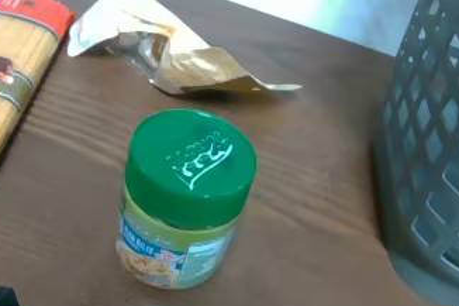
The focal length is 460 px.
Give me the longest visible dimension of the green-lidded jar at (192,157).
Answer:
Around 10 centimetres, longest side.
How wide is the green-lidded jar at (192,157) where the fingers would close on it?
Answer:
About 6 centimetres.
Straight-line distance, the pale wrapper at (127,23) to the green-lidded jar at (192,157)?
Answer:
I get 23 centimetres.
